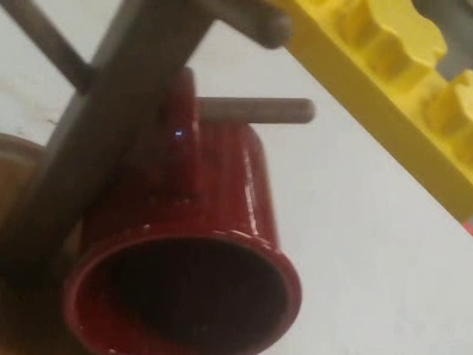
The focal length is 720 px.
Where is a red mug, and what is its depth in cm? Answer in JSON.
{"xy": [182, 285], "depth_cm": 36.5}
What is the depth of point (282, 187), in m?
0.518
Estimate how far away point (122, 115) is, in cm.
25.7
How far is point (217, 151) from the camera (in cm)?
30.1
